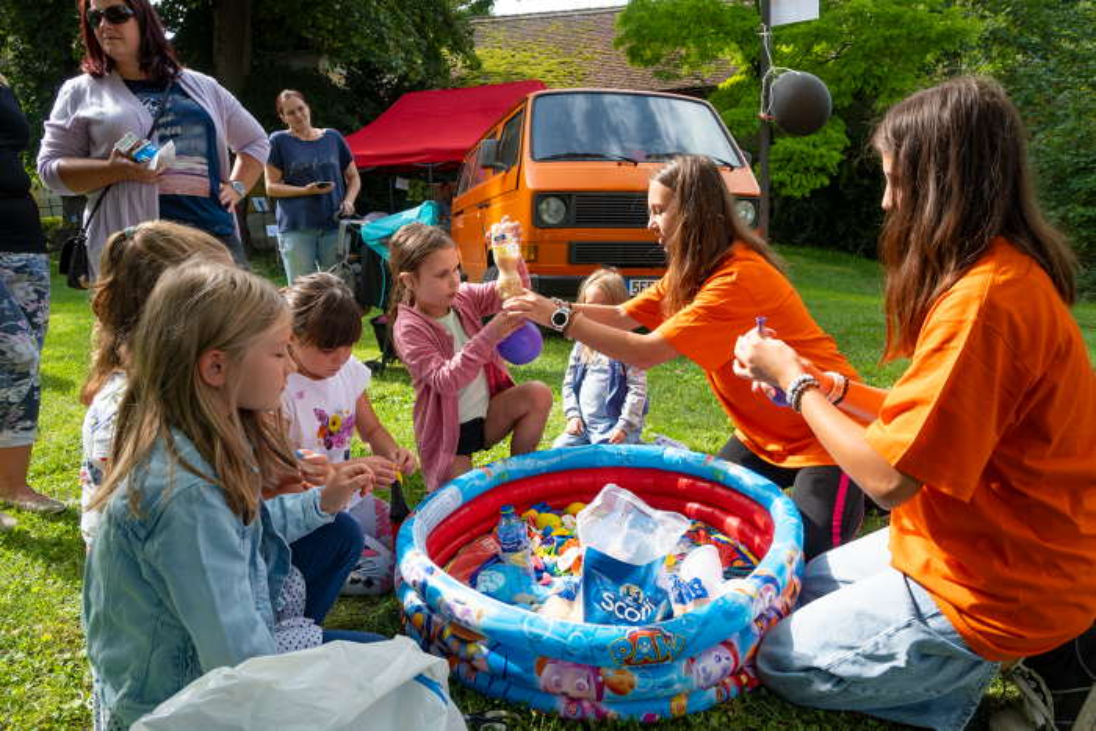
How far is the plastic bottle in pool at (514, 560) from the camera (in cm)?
261.3
